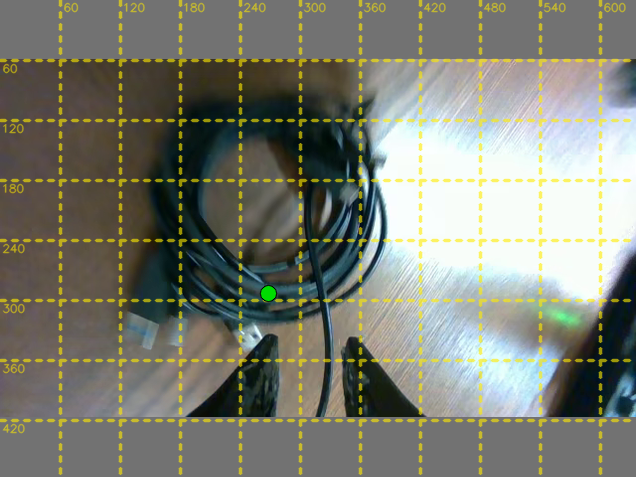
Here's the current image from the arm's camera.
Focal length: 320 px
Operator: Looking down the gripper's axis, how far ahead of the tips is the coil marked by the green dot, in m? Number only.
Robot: 0.056
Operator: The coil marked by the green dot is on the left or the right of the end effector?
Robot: left
